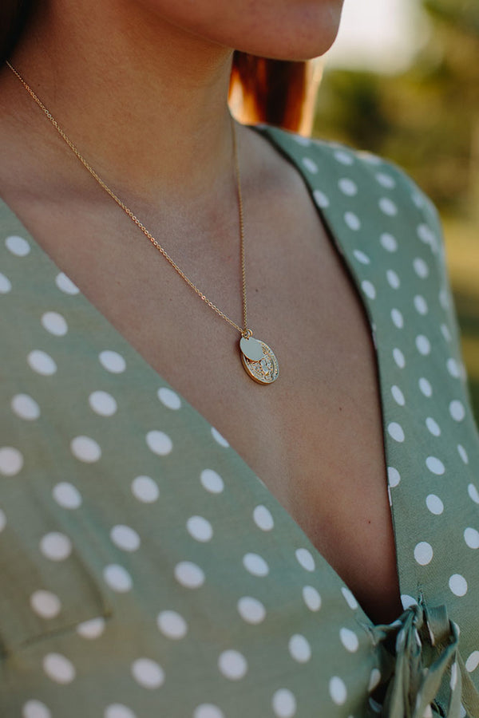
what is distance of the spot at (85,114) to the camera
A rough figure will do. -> 59 cm.
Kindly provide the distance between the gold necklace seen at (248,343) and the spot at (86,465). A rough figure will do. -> 11 cm.
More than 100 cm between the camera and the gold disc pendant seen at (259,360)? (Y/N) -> N.
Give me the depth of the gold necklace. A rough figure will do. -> 59 cm.
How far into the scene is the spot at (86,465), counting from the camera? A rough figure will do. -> 51 cm.
